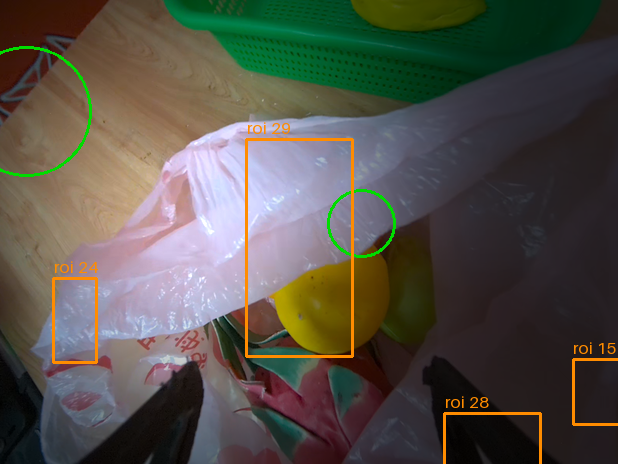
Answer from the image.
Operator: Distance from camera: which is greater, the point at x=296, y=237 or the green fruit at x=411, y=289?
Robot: green fruit at x=411, y=289
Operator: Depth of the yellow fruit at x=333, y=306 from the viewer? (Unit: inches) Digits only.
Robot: 5.9
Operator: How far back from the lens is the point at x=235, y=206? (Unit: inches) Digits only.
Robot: 5.2
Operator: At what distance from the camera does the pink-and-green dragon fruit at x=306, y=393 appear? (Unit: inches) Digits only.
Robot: 6.5
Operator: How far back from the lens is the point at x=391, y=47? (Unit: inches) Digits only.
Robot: 7.4
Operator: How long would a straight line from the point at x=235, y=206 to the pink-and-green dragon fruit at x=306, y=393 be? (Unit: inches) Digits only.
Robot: 4.6
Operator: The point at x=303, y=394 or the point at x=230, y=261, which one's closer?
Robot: point at x=230, y=261
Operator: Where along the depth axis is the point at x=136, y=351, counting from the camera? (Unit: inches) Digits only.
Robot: 7.5
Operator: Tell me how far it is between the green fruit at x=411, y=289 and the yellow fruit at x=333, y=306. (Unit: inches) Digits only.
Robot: 2.6
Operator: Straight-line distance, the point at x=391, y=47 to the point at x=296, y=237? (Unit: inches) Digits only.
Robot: 6.3
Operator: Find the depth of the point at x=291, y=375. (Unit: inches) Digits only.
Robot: 6.8
